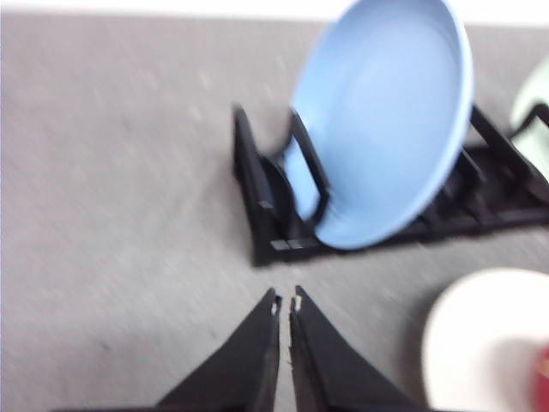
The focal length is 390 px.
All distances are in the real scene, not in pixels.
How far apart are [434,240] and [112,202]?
298 mm

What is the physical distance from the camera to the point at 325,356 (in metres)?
0.08

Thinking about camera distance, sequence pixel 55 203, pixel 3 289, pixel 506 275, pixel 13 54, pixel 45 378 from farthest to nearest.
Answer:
pixel 13 54, pixel 55 203, pixel 506 275, pixel 3 289, pixel 45 378

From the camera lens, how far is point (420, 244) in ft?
1.20

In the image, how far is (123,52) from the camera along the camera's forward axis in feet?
1.78

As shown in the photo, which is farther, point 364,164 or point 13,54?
point 13,54

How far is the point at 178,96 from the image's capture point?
0.49 metres

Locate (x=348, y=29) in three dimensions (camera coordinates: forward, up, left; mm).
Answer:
(343, 154, -55)

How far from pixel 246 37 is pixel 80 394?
536mm

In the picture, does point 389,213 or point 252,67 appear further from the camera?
point 252,67

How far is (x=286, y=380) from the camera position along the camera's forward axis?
26.9cm

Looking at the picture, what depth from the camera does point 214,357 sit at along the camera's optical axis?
8.3cm

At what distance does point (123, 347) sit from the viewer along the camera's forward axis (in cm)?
27.1

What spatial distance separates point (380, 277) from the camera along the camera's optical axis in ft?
1.11

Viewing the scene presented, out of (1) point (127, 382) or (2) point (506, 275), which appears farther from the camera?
(2) point (506, 275)

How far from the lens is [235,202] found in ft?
1.24

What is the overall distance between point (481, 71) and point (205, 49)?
42.5 centimetres

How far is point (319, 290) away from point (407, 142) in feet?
0.45

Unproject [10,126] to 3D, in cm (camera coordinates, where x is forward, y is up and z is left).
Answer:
(41.3, 8.3, 29.1)

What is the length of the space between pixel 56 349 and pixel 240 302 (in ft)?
0.42

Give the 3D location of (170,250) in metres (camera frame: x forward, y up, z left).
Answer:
(0.330, -0.038, 0.098)

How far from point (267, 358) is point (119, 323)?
0.24m

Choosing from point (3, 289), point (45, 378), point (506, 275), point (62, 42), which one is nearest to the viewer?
point (45, 378)
